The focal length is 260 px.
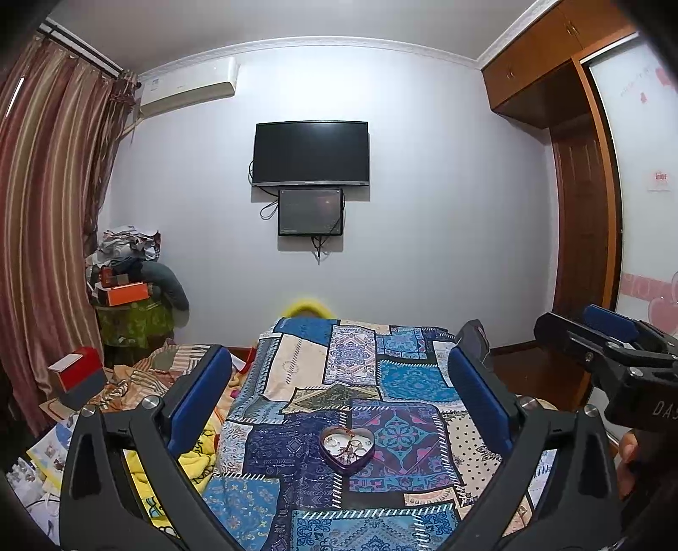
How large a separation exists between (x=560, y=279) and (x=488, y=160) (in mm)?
1176

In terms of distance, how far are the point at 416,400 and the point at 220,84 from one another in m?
2.07

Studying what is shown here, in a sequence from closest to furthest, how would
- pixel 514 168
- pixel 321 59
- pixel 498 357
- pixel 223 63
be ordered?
pixel 223 63 → pixel 321 59 → pixel 514 168 → pixel 498 357

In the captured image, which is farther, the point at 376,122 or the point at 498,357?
the point at 498,357

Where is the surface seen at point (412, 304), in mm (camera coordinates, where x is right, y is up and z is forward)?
(490, -216, 1723)

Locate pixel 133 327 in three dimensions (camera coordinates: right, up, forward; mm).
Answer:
(-1235, -326, 1166)

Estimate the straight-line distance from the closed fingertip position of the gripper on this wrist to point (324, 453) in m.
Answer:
0.37

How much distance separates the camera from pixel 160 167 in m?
1.49

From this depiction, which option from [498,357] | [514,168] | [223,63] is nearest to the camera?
[223,63]

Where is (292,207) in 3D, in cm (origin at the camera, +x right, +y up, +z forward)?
(-29.0, 39.4, 152.3)

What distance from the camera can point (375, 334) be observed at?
0.99 m

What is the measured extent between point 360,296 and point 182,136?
1.75m

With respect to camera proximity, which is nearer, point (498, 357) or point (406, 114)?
point (406, 114)

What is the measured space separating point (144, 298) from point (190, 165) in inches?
37.72

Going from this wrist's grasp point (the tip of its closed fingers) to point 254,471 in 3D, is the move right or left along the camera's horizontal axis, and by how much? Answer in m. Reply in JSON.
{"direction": "left", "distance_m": 0.160}

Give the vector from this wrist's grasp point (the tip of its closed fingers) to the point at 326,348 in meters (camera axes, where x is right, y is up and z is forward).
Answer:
(-0.047, -0.232, 0.767)

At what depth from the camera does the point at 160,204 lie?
1523mm

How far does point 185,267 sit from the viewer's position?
159.4 cm

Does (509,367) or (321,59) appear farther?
(509,367)

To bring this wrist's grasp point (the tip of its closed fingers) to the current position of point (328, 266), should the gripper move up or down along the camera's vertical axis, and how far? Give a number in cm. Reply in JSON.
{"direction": "up", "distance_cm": 7.6}

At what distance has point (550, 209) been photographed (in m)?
1.69

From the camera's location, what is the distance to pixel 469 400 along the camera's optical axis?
10.1cm

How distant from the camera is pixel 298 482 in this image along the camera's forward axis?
31.8cm

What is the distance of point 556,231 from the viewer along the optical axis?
171.5cm

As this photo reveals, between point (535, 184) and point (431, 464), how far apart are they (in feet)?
7.43

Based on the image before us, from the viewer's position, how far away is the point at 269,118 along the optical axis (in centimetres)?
149.6

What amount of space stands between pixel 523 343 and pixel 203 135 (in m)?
3.09
